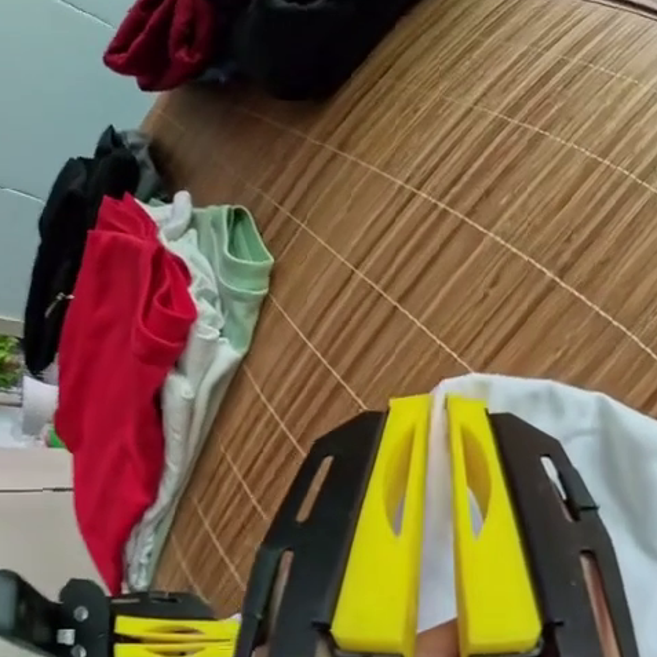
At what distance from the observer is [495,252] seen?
0.185 metres

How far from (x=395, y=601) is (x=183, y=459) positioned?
0.283 meters

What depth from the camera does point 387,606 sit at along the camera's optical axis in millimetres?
55

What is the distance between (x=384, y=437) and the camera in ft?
0.321

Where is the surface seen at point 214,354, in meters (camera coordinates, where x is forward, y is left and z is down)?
(0.284, 0.084, 0.016)

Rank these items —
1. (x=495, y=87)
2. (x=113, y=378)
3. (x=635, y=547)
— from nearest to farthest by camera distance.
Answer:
(x=635, y=547)
(x=495, y=87)
(x=113, y=378)

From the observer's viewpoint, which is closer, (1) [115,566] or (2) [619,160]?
(2) [619,160]

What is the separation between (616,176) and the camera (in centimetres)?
15.1

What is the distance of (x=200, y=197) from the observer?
441 millimetres

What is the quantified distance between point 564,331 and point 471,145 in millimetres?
129

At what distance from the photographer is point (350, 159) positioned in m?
0.281

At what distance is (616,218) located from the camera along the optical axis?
14.7 centimetres

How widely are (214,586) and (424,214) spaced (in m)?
0.334

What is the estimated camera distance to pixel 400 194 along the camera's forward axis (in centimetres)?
23.8

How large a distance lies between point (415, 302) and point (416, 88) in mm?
170

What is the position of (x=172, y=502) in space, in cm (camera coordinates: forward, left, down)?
(33.3, 15.6, 15.1)

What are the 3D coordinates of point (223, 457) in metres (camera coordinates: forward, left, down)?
(0.301, 0.089, 0.099)

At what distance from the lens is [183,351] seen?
271mm

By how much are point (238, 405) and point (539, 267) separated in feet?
0.763

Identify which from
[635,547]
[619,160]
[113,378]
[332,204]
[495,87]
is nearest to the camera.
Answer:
[635,547]

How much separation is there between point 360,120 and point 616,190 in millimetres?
200

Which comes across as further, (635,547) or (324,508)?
(635,547)

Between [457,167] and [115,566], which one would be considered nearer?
[457,167]
